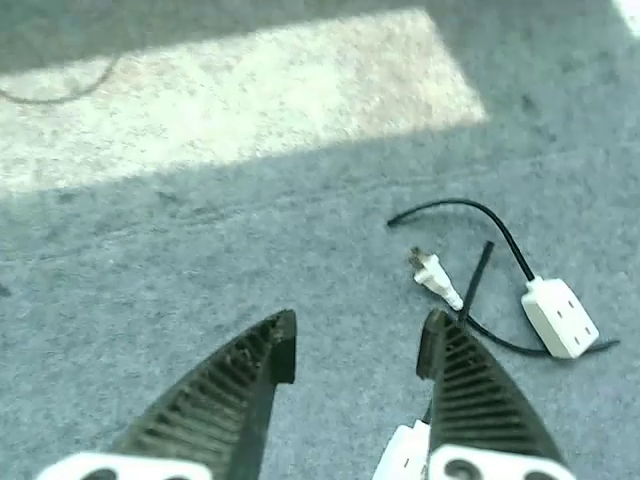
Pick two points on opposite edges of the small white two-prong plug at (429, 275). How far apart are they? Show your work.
True size: about 4.3 cm
Edge pixels: (413, 247), (445, 301)
Size in the image = sqrt((445 - 413)^2 + (301 - 247)^2) = 63 px
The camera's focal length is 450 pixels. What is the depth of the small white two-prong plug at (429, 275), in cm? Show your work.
Depth = focal length * true size / size in the image = 450 * 4.3 / 63 = 30.7 cm
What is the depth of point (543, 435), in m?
0.083
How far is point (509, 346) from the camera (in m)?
0.312
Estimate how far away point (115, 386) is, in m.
0.278
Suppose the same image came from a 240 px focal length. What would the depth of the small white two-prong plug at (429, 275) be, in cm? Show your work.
Depth = focal length * true size / size in the image = 240 * 4.3 / 63 = 16.4 cm
